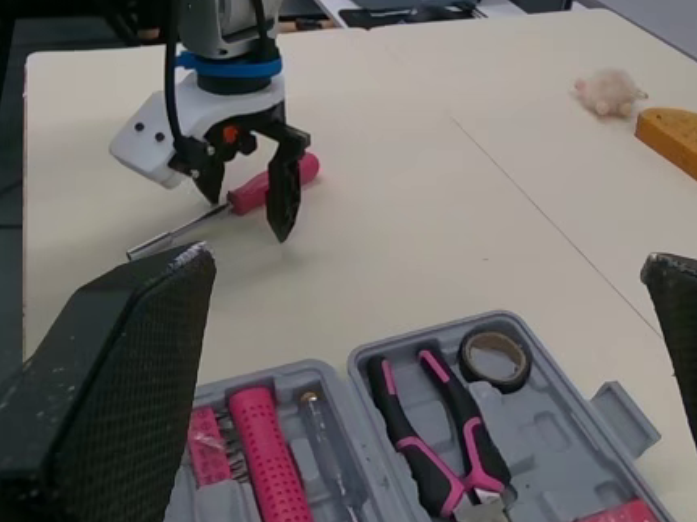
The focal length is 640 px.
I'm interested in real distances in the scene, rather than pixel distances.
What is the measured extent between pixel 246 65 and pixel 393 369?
211mm

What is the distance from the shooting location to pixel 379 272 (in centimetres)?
45.4

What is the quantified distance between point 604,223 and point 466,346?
8.23 inches

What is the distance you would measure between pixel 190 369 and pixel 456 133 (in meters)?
0.56

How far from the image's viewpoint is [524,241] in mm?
493

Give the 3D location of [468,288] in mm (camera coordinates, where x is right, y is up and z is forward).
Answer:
(86, -19, 448)

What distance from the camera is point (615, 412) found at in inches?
13.59

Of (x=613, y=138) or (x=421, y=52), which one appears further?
(x=421, y=52)

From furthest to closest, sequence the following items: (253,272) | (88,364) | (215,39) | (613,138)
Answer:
(613,138), (253,272), (215,39), (88,364)

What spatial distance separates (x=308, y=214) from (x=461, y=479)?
24.4cm

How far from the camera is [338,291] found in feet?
1.44

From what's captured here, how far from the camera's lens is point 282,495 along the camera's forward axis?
1.027ft

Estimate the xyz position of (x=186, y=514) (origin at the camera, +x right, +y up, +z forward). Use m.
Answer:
(-0.078, -0.123, 0.316)

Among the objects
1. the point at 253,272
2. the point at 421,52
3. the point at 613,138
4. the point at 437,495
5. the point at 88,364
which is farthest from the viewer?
the point at 421,52

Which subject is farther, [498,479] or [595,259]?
[595,259]

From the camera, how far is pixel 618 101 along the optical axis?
2.114 feet

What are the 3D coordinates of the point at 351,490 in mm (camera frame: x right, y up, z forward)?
(2, -115, 322)

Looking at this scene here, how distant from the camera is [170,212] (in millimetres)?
499

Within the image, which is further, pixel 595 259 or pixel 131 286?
pixel 595 259

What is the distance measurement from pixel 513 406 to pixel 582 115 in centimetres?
41.3

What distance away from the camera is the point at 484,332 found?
0.40 m

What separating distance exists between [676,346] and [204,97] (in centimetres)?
36.0

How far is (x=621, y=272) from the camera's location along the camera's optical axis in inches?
18.49
